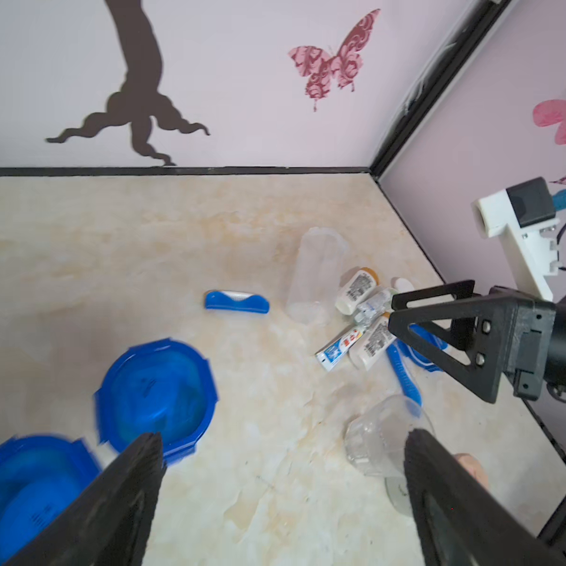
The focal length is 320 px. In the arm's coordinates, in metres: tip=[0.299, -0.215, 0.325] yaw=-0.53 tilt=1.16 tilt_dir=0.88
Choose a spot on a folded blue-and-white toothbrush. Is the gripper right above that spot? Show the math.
Folded blue-and-white toothbrush: at (237, 302)
Where the gripper would land: (176, 510)
Offset right in the image ≈ 0.040 m
Offset up in the image ≈ 0.238 m
Image right, in the arm's axes = (cos(yaw), sin(yaw)) = (cos(-0.53), sin(-0.53)) = (0.863, -0.506)
Image up, in the arm's axes = (-sin(yaw), cos(yaw)) = (0.506, 0.863)
Move = offset right × image right + offset up × image up = 0.040 × (0.863, -0.506) + 0.238 × (0.506, 0.863) = (0.155, 0.185) m
Goal = tip + move = (0.299, -0.215) + (0.155, 0.185) = (0.454, -0.030) m
Distance to move = √(0.155² + 0.185²) = 0.241 m
Lined up (within 0.02 m)? 0.241 ≥ 0.02, so no
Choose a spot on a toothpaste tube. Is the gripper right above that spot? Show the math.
Toothpaste tube: at (338, 345)
Where the gripper would land: (176, 510)
Offset right in the image ≈ 0.208 m
Offset up in the image ≈ 0.202 m
Image right, in the arm's axes = (cos(yaw), sin(yaw)) = (cos(-0.53), sin(-0.53)) = (0.863, -0.506)
Image up, in the arm's axes = (-sin(yaw), cos(yaw)) = (0.506, 0.863)
Move = offset right × image right + offset up × image up = 0.208 × (0.863, -0.506) + 0.202 × (0.506, 0.863) = (0.282, 0.069) m
Goal = tip + move = (0.299, -0.215) + (0.282, 0.069) = (0.581, -0.146) m
Distance to move = √(0.282² + 0.069²) = 0.290 m
Lined up (within 0.02 m)? 0.290 ≥ 0.02, so no
